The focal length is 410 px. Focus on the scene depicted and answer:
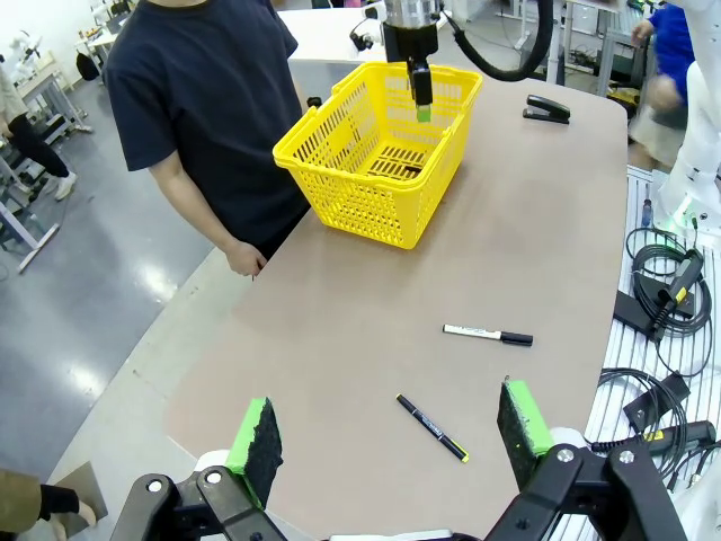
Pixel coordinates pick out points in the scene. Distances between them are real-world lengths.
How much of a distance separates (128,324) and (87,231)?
106.3 centimetres

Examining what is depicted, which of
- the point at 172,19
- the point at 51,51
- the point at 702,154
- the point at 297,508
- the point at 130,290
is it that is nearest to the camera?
the point at 297,508

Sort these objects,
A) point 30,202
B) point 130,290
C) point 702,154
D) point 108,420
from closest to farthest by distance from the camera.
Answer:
point 702,154 → point 108,420 → point 130,290 → point 30,202

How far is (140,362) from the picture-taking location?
1722 mm

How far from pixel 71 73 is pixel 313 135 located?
18.916 feet

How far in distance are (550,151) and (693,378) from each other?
22.69 inches

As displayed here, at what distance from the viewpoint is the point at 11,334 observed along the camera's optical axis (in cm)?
202.1

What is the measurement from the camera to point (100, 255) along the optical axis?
7.428 ft

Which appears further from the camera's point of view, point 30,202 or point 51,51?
point 51,51

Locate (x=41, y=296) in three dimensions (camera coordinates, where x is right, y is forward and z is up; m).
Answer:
(-2.148, 2.159, -0.151)

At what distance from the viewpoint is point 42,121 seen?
3.434m

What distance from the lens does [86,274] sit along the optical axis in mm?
2197

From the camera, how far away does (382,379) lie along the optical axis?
22.78 inches

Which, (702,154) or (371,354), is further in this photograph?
(702,154)

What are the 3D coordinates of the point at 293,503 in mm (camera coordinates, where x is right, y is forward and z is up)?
(-89, 490, -310)

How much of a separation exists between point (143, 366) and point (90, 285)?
2.773 feet

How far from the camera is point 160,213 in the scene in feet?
7.837

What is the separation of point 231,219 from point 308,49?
82.7 cm

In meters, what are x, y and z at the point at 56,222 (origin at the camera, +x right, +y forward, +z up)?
(-2.414, 2.610, 0.415)

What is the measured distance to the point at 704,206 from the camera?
2.364 feet

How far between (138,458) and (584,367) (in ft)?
5.538

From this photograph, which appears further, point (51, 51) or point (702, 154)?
point (51, 51)

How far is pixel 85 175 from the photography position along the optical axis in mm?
2927
